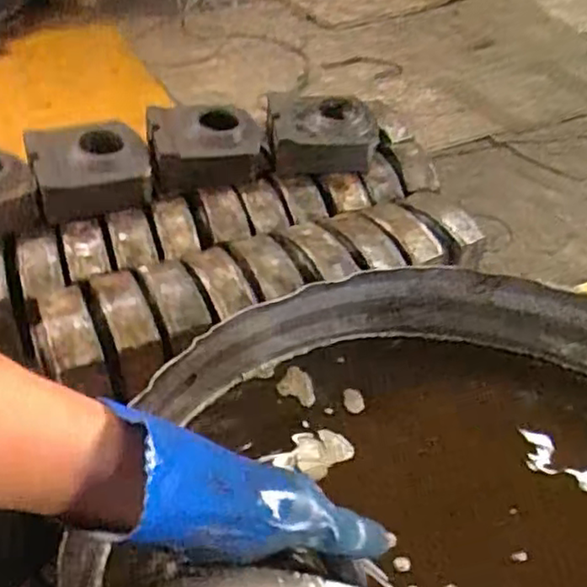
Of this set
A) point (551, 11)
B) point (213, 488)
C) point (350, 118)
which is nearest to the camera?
point (213, 488)

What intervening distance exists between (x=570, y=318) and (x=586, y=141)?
4.150ft

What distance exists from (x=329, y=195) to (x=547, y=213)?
0.574 meters

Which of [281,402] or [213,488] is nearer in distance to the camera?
[213,488]

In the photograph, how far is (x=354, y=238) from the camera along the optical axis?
1121 millimetres

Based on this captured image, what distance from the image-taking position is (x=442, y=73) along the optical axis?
200.7 centimetres

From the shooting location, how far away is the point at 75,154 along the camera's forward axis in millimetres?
1108

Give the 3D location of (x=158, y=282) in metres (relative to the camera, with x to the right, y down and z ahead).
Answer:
(-0.205, -0.016, 1.010)

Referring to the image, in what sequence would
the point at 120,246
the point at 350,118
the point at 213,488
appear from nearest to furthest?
the point at 213,488 → the point at 120,246 → the point at 350,118

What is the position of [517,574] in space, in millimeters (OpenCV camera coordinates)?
(175, 220, 527)

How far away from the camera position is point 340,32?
2.133m

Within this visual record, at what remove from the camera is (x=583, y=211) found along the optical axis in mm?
1527

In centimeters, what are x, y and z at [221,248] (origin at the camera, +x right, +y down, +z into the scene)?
(-11.7, -7.1, 107.5)

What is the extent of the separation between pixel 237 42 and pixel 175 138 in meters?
1.064

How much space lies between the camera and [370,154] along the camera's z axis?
4.047ft

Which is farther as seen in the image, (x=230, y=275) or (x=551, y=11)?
(x=551, y=11)

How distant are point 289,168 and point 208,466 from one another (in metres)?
0.886

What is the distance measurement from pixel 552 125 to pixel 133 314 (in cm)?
132.2

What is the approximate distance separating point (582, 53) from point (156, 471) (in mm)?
2196

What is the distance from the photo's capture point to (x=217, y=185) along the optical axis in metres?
1.200

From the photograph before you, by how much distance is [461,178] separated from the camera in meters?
1.593

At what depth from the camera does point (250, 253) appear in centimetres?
104.4

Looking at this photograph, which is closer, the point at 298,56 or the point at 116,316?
the point at 116,316
